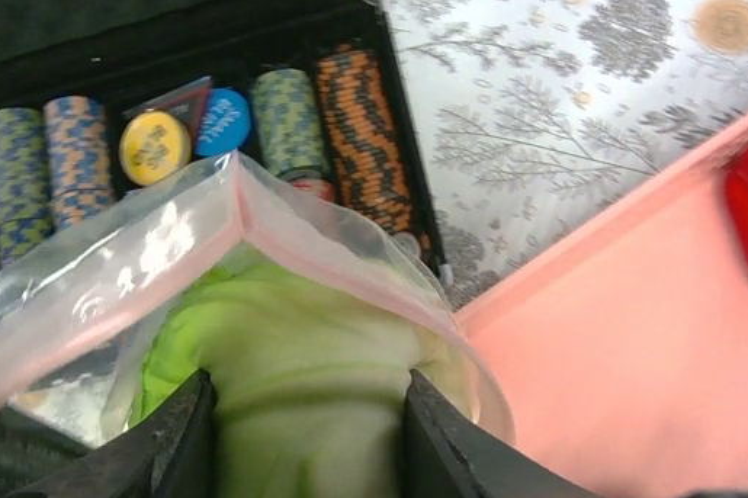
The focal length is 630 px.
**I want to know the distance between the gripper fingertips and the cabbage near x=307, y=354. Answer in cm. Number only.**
2.0

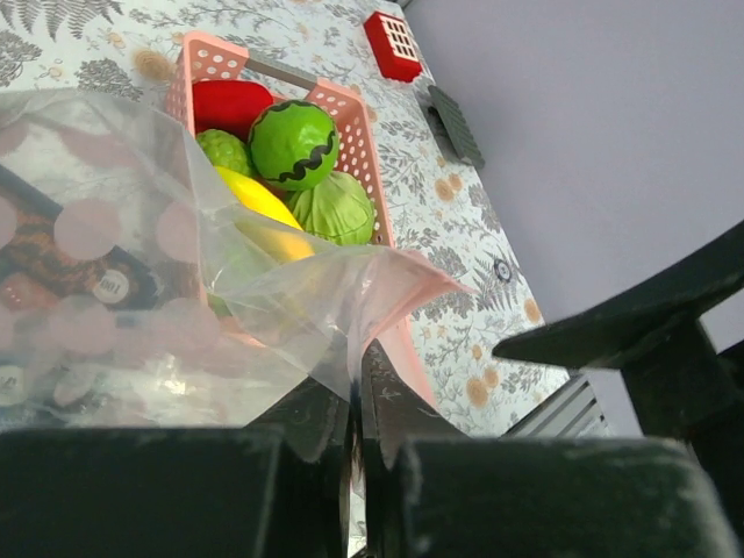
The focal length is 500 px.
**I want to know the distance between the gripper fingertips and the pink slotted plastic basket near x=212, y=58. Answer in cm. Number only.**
42.4

